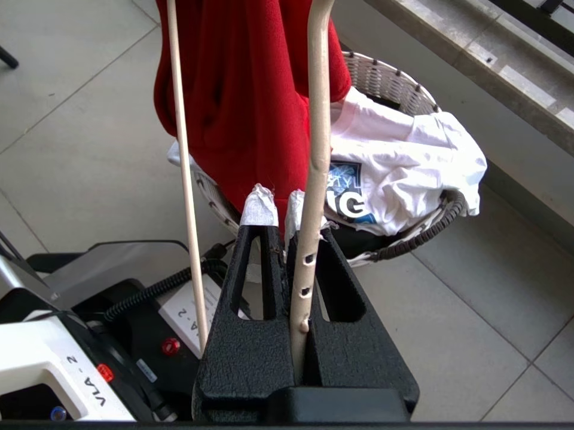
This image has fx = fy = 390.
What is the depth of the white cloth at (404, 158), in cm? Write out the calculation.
Physical size ≈ 17.1 cm
Endpoints: (392, 234), (412, 117)
Size in pixels = √((412 − 392)² + (234 − 117)²) = 119 px
Distance from the camera = focal length × physical size ÷ size in pixels = 390 × 17.1 ÷ 119 = 56.0 cm
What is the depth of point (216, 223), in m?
0.909
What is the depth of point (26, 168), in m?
0.989
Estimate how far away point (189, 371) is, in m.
0.594
